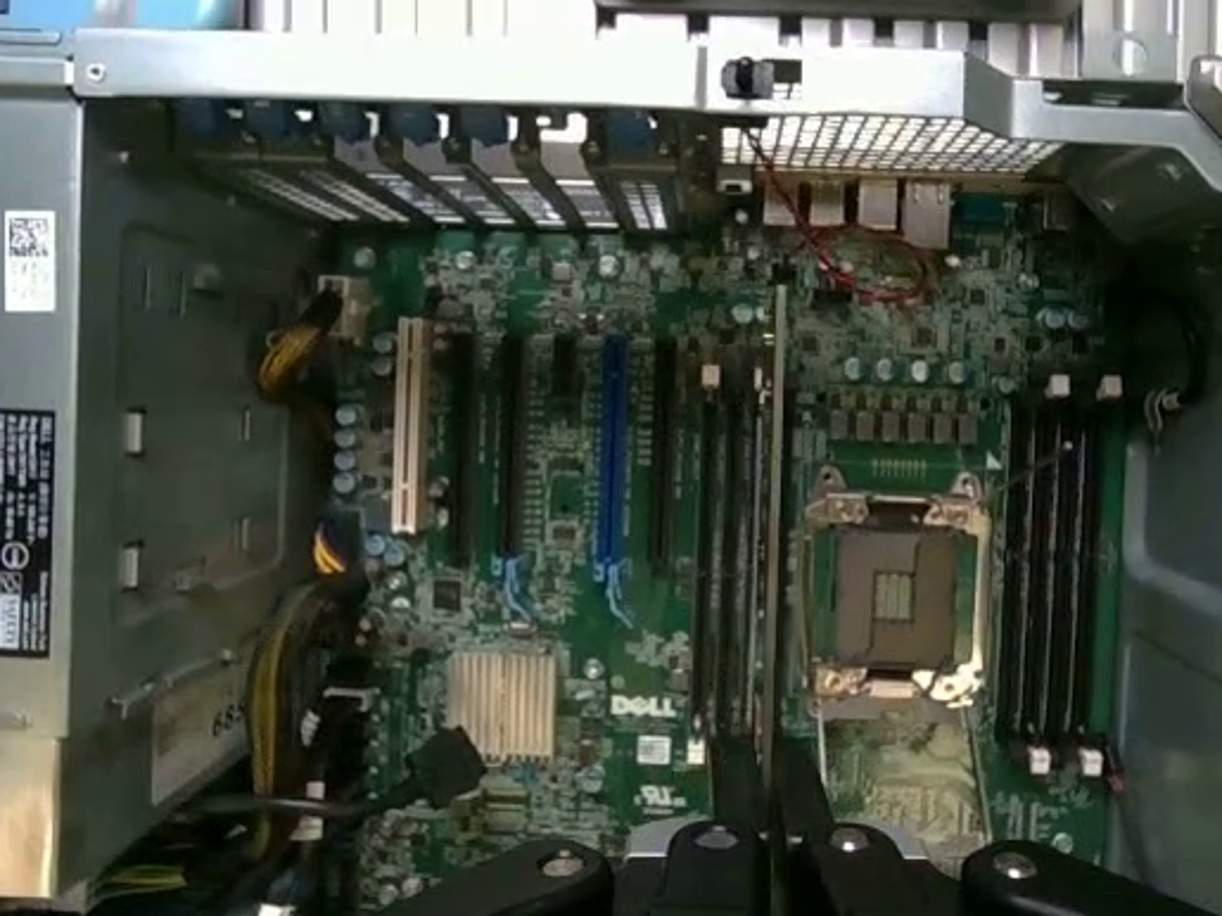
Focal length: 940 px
Ignore everything else; how wide is the CPU socket?
A) 4.4 cm B) 23.6 cm C) 13.5 cm D) 7.7 cm
-> D)
